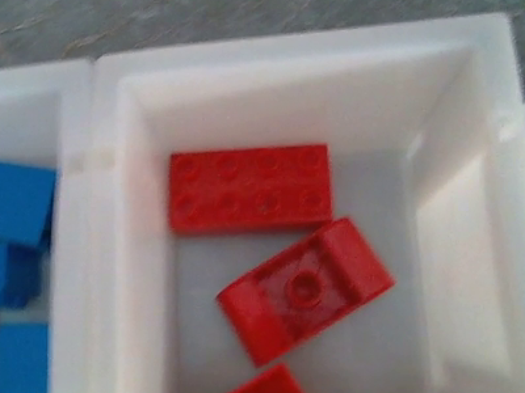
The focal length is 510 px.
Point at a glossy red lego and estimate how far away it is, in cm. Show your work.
Location: (330, 274)
Edge pixels: (236, 331), (370, 249)
Span in pixels = √((370 - 236)² + (331 - 249)²) = 157 px
True span ≈ 5.8 cm
Distance = focal length × true span / span in pixels = 510 × 5.8 / 157 = 18.8 cm
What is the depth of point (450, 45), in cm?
14.2
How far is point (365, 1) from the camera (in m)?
0.23
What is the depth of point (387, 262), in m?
0.21
